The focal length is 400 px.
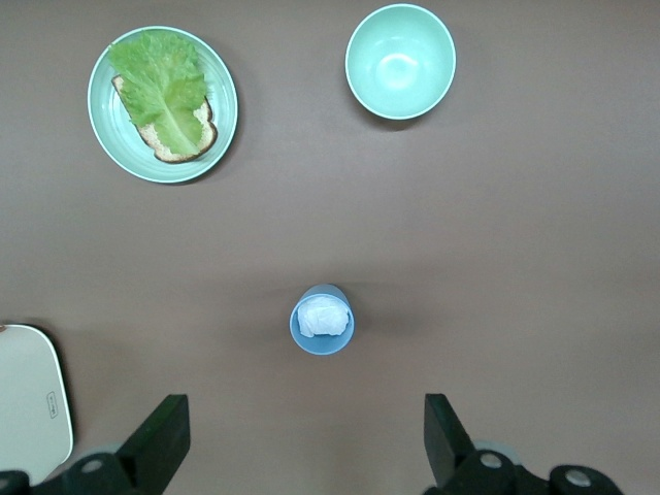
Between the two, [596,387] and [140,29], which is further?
[596,387]

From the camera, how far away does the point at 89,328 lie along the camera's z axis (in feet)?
1.982

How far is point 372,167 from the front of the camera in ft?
1.835

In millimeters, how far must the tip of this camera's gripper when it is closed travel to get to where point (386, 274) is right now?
430

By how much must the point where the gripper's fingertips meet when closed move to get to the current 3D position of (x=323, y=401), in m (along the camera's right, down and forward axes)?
(-0.005, 0.170, 0.455)

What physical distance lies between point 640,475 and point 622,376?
0.174m

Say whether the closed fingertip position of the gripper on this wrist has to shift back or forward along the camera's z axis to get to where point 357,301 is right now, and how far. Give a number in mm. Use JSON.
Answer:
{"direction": "forward", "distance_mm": 428}

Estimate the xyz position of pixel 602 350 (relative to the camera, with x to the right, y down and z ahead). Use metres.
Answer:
(0.408, 0.148, 0.599)

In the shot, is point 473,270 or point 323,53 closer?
point 323,53

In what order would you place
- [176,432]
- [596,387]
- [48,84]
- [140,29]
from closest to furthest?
1. [176,432]
2. [140,29]
3. [48,84]
4. [596,387]

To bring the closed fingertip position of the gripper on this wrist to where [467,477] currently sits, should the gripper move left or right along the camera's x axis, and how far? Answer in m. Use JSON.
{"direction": "right", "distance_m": 0.043}

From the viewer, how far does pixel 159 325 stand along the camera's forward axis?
0.602 m

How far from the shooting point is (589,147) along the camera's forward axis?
1.807 ft

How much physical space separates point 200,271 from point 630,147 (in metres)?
0.634

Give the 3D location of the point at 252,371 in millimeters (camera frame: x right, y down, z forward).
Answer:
(-125, 184, 613)

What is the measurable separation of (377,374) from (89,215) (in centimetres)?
48.8

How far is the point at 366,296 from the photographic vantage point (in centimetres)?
59.1

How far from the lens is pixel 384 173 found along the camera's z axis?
0.561 metres

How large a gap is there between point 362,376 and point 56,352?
0.473 m

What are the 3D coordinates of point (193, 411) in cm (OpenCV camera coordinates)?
(-22.0, 25.2, 62.5)

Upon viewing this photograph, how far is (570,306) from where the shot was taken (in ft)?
1.932

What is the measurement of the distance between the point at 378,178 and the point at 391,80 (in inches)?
5.12

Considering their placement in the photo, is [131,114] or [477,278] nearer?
[131,114]

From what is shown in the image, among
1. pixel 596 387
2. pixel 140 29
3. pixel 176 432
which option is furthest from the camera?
pixel 596 387

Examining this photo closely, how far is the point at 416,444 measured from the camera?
0.629 metres

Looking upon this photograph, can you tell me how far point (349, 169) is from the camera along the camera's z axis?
560 mm

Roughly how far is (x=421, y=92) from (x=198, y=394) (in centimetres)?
55.0
